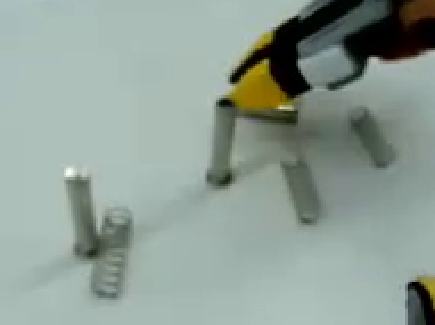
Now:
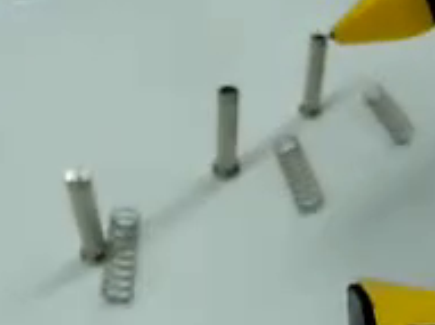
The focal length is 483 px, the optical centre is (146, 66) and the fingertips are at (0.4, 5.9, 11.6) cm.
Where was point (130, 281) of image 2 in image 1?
[119, 277]
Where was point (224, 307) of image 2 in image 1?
[209, 308]
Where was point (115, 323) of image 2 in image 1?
[103, 317]
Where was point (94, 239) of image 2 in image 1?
[88, 235]
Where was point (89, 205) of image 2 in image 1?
[86, 202]
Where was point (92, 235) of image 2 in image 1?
[86, 231]
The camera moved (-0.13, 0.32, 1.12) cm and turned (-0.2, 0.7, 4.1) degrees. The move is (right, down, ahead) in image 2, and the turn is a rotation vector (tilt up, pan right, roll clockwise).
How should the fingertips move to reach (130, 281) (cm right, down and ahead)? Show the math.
Same point in image 1: (119, 277)
Lens distortion: too large to triangulate
Depth ≈ 21.8 cm
Right of the camera ≈ -0.8 cm
Down from the camera ≈ 10.5 cm
Offset = (right, down, depth) − fingertips = (-0.8, 10.5, 21.8) − (0.4, 5.9, 11.6) = (-1.2, 4.6, 10.2) cm
Between the fingers? no
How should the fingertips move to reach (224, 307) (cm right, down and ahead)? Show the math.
Same point in image 1: (209, 308)
Lens distortion: too large to triangulate
Depth ≈ 20.2 cm
Right of the camera ≈ 3.6 cm
Down from the camera ≈ 11.2 cm
Offset = (right, down, depth) − fingertips = (3.6, 11.2, 20.2) − (0.4, 5.9, 11.6) = (3.2, 5.3, 8.6) cm
Between the fingers? no
